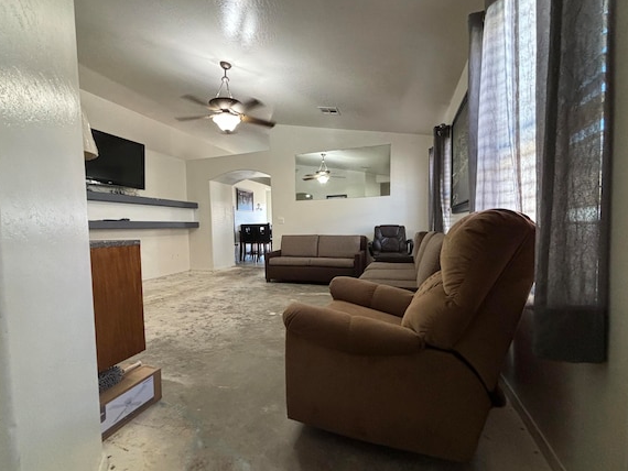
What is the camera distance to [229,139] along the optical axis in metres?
7.09

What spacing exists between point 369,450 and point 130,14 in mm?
3958

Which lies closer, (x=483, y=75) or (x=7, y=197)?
(x=7, y=197)

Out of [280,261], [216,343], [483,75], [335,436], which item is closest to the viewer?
[335,436]

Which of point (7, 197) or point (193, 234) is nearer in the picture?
point (7, 197)

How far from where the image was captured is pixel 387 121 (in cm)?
480

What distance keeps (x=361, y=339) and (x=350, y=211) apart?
4.78 m

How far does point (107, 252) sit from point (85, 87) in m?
4.60

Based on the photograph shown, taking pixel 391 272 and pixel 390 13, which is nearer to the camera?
pixel 390 13

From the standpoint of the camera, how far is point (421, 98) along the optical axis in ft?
12.2

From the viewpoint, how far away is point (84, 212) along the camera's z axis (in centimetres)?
102

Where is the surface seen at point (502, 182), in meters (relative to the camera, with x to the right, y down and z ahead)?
(1.10, -0.31, 1.73)

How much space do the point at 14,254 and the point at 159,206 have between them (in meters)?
5.54

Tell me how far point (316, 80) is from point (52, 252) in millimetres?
3485

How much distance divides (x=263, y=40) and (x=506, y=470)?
3.48 meters

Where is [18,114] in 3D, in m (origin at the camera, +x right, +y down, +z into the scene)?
(-0.69, -0.28, 0.64)

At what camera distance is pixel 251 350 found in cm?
223

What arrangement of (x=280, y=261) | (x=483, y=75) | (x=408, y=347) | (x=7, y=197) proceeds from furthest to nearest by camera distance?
(x=280, y=261), (x=483, y=75), (x=408, y=347), (x=7, y=197)

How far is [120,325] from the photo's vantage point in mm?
1342

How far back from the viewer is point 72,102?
965 mm

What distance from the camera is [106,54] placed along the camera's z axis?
3.53 meters

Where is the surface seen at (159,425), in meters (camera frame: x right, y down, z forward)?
(-0.77, 0.95, 1.36)

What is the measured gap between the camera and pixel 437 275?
1424 mm
